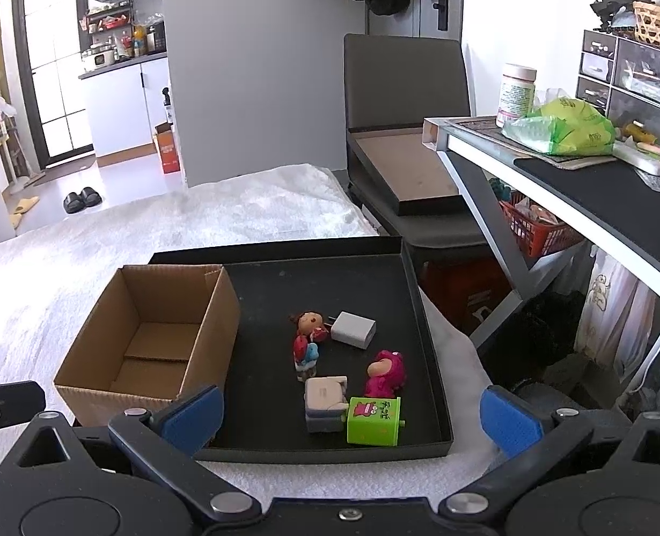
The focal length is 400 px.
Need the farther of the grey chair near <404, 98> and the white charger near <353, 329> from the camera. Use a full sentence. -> For the grey chair near <404, 98> versus the white charger near <353, 329>, the deeper object is the grey chair.
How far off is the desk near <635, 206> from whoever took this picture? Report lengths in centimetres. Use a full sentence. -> Seen from the camera, the desk near <635, 206> lies at a depth of 29.4 centimetres.
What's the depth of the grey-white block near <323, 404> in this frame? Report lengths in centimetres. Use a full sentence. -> The estimated depth of the grey-white block near <323, 404> from the camera is 36.5 centimetres.
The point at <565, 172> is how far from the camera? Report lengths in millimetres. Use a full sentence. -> The estimated depth of the point at <565, 172> from the camera is 352 millimetres.
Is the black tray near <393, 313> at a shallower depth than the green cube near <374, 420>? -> No.
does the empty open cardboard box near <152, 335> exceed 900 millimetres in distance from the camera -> No.
